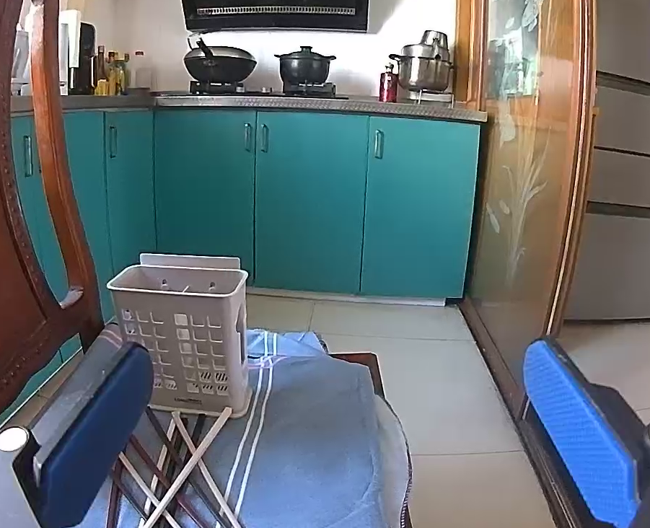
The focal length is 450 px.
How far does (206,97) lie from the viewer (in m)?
1.58

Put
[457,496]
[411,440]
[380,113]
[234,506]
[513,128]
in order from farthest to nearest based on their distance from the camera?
1. [380,113]
2. [513,128]
3. [411,440]
4. [457,496]
5. [234,506]

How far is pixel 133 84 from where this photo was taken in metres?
2.07

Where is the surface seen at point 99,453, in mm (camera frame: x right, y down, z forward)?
(-49, 42, 81)

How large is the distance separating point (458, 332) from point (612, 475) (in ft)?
5.37

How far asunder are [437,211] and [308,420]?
1340 millimetres

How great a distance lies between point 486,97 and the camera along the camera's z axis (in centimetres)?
161.1

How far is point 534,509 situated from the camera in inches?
32.23

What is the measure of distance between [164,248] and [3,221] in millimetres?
1438

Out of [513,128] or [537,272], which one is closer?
[537,272]

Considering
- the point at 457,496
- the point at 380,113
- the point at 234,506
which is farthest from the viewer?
the point at 380,113

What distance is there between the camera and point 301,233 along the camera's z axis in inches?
68.31

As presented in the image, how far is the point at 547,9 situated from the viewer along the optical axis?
945 millimetres

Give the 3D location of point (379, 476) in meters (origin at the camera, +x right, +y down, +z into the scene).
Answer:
(0.049, 0.203, 0.386)

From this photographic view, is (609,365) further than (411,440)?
Yes

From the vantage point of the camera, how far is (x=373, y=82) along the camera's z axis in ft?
6.61

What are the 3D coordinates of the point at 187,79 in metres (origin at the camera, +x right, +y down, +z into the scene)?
(-0.710, -0.924, 2.051)

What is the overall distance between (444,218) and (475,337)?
0.47m

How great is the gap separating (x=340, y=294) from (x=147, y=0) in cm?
182.6

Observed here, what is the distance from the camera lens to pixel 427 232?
1.70m

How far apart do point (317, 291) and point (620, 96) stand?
4.731ft

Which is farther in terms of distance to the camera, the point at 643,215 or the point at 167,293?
the point at 643,215

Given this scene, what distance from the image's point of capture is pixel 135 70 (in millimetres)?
2043
